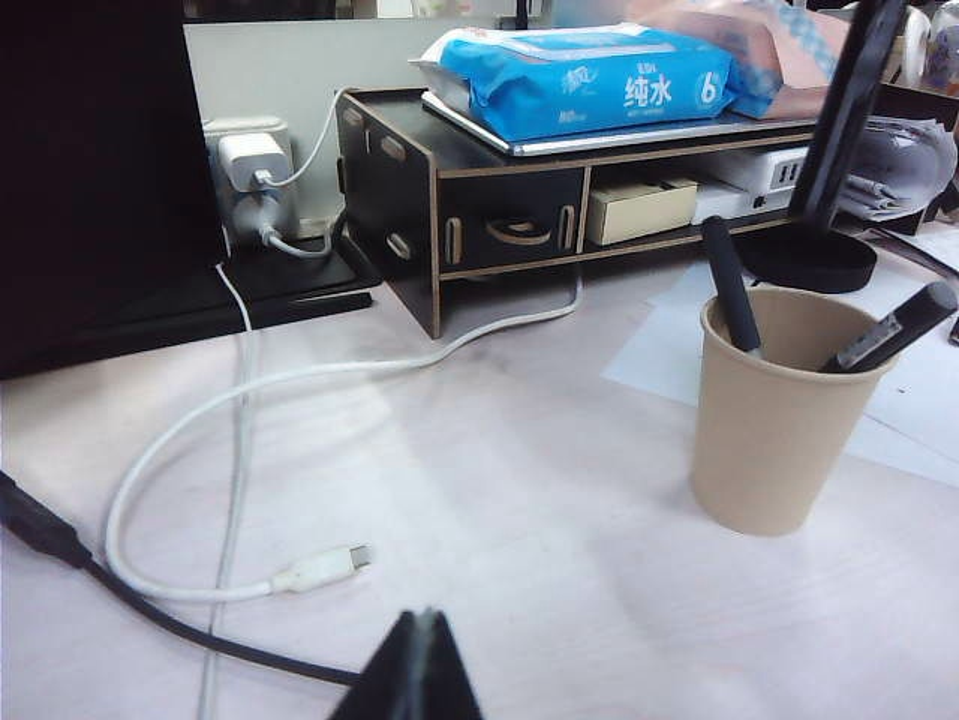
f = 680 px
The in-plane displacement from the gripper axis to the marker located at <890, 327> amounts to 0.149 m to the right and 0.028 m down.
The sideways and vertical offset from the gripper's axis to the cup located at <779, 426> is 0.121 m to the right and 0.073 m down.
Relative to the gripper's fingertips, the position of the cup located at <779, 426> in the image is higher.
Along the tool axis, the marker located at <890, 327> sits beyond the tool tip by 0.155 m.
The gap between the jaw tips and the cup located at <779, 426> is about 0.213 m.
